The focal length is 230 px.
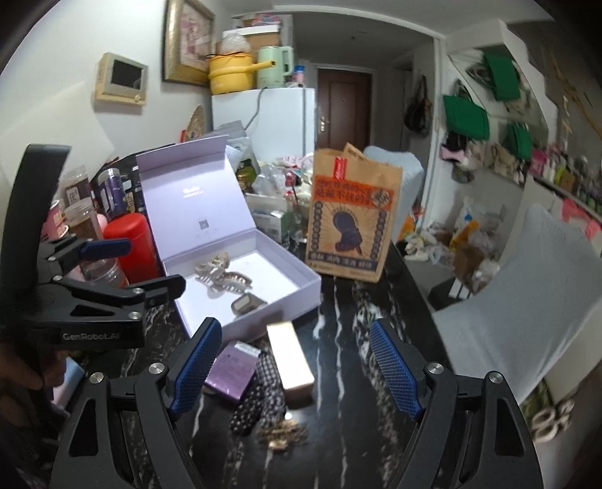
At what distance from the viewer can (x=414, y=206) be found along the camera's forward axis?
1958 mm

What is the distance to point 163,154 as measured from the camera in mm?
417

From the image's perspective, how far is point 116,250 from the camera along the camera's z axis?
177 mm

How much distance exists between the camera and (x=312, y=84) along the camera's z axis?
9.695ft

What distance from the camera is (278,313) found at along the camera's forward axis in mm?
345

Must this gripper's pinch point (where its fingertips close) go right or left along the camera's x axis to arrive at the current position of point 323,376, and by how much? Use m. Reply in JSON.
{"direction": "right", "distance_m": 0.035}

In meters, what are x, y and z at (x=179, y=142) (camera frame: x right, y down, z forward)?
(-0.515, -0.501, 0.835)

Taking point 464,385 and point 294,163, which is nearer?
point 464,385

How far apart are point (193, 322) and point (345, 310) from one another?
26.3cm

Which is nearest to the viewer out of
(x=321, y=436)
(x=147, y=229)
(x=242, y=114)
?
(x=321, y=436)

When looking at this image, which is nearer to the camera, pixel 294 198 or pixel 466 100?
pixel 294 198

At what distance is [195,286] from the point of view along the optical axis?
43.2 centimetres

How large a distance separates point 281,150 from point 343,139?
2.97 metres

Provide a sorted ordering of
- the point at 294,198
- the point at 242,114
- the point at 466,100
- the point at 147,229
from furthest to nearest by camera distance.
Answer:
the point at 466,100 → the point at 242,114 → the point at 294,198 → the point at 147,229

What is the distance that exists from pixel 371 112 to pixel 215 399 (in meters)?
4.07

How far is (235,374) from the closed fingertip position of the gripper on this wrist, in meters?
0.18

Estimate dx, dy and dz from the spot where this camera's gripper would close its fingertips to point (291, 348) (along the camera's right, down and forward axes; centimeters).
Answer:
(-0.8, 7.9, 14.7)

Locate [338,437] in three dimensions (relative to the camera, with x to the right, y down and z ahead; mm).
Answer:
(49, 215, 210)

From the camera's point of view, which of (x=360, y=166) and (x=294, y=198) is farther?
(x=294, y=198)

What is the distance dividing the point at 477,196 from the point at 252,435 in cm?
238.3

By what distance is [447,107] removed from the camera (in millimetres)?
1233

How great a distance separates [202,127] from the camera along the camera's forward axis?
2.468 ft

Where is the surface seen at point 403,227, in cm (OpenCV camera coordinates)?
(95.2, -26.4, 188.8)

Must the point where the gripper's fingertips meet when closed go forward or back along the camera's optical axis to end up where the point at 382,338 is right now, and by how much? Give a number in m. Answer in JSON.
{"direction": "back", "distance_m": 0.029}

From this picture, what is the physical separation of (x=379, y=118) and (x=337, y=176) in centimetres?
356.5

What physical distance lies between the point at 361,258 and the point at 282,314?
187 millimetres

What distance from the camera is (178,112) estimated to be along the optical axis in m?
0.77
